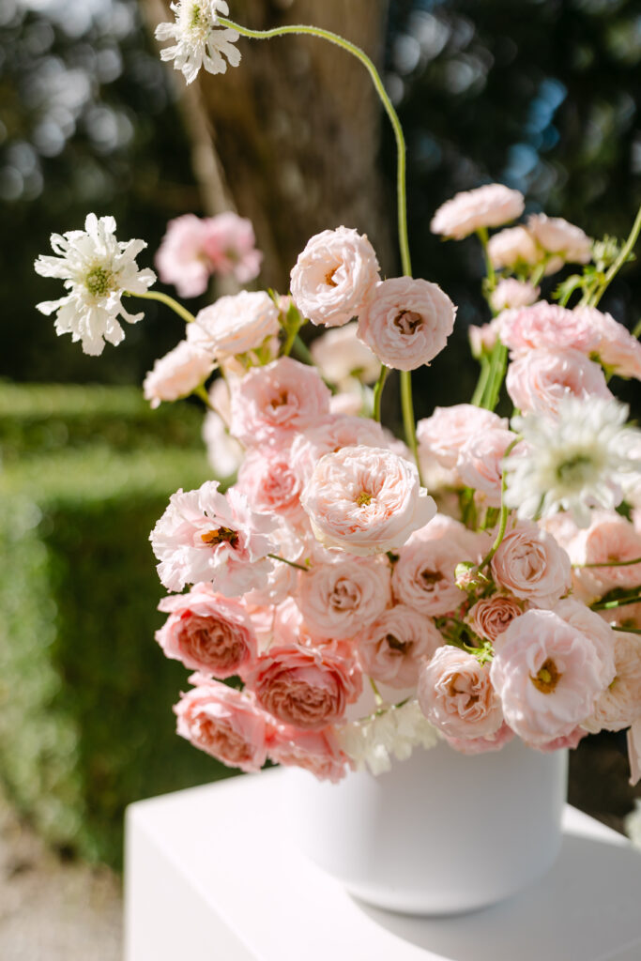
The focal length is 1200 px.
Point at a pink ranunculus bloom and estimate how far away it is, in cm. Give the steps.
Position in the image: (365, 499)
Opposite edges: (302, 495), (435, 506)
Span in the image = √((435 - 302)² + (506 - 495)²) = 133 px
True span ≈ 6.0 cm
Depth = focal length × true span / span in the image = 1200 × 6.0 / 133 = 54.1 cm
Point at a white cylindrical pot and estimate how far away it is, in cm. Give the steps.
Position in the image: (435, 827)
Opposite edges: (297, 838), (560, 815)
Span in the image = √((560 - 297)² + (838 - 815)²) = 264 px
True span ≈ 14.6 cm
Depth = focal length × true span / span in the image = 1200 × 14.6 / 264 = 66.4 cm
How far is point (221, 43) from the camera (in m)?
0.55
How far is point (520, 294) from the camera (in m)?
0.69
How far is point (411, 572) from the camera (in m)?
0.59
